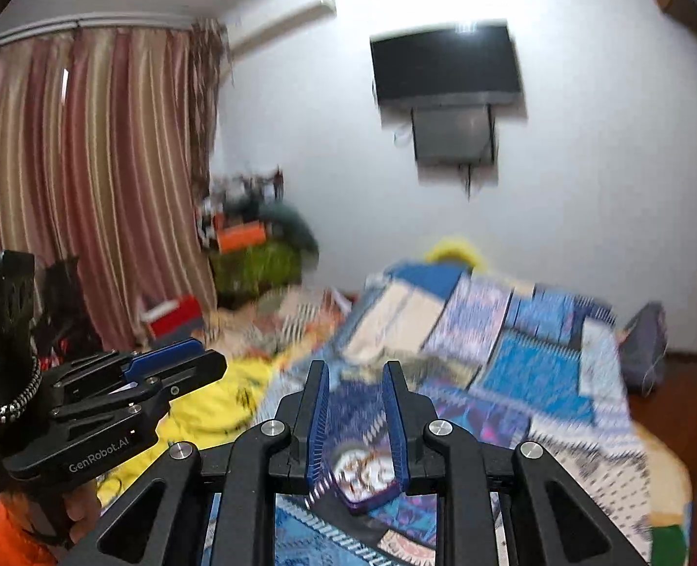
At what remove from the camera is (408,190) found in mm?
1523

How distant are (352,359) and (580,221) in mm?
1277

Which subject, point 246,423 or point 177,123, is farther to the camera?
point 177,123

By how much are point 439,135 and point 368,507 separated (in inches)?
56.58

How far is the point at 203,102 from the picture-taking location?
175.4 centimetres

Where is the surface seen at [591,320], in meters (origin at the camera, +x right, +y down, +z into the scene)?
(0.659, 0.092, 0.617)

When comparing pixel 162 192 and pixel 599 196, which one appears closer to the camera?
pixel 599 196

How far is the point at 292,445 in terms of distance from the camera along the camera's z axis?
7.3 centimetres

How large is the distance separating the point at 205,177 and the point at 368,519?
7.478ft

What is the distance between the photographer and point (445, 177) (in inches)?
55.06

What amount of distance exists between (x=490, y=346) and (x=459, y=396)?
0.890ft

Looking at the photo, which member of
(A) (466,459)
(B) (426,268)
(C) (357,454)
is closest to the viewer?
(A) (466,459)

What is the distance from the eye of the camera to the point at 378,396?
458mm

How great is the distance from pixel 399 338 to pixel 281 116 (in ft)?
5.541

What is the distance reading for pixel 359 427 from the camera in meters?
0.410

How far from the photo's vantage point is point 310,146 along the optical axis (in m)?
1.710

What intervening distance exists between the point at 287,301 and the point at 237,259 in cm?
58.4

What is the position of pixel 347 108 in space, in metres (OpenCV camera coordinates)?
(-0.010, -0.994, 1.511)

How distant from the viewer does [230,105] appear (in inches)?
74.62

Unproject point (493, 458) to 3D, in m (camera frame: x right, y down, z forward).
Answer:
(0.040, 0.047, 0.065)

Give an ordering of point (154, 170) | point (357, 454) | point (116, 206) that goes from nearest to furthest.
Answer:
point (357, 454) < point (116, 206) < point (154, 170)

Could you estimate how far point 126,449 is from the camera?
3.54 inches
